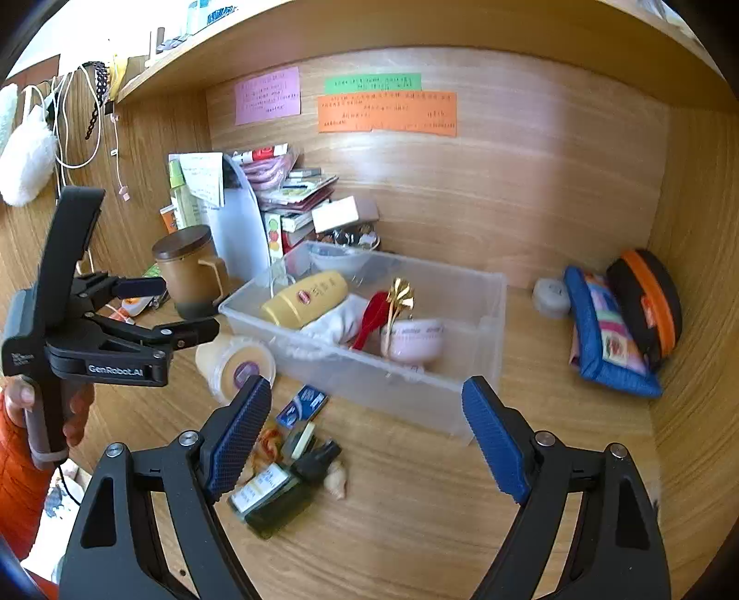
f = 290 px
From where the picture was taken, the yellow sunscreen tube at pixel x=306, y=298 is about 30 centimetres away.
The image puts the white cloth pouch at pixel x=339, y=321 at a depth of 29 centimetres.
The camera depth at the spot at pixel x=595, y=285 is 27 centimetres.
From the viewpoint of this photo, the small blue sachet at pixel x=303, y=405 is 24 centimetres away.
The pink round jar at pixel x=413, y=339 appears at a camera distance of 24 centimetres.
Weighing the gold bow at pixel x=399, y=295 against the back wall at pixel x=385, y=111 for camera distance, the nearer is the gold bow.
In this image, the depth of the small pale shell at pixel x=334, y=475 is roughly 18 centimetres.
The real-world distance between the yellow sunscreen tube at pixel x=306, y=298 and the back wall at pixel x=385, y=111 is approximately 28 centimetres.
